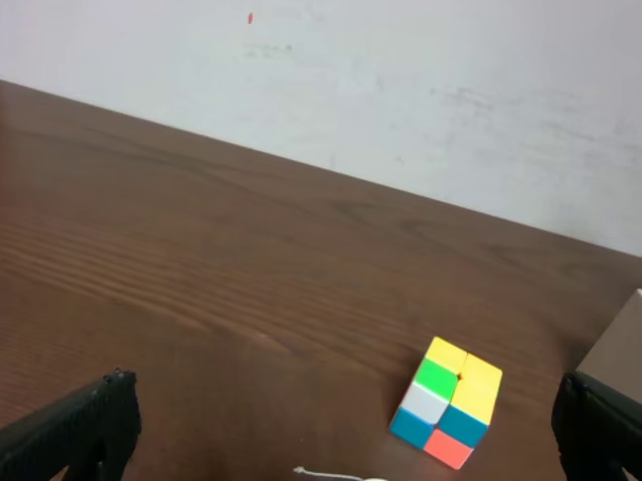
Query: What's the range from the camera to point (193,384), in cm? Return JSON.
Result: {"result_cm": 28.4}
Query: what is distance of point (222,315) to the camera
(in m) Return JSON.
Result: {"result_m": 0.343}
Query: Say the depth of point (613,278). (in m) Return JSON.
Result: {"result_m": 0.535}
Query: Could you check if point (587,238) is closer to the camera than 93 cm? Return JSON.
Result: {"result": true}
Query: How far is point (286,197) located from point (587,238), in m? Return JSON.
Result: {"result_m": 0.434}
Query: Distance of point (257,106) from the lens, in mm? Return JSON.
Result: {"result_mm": 600}
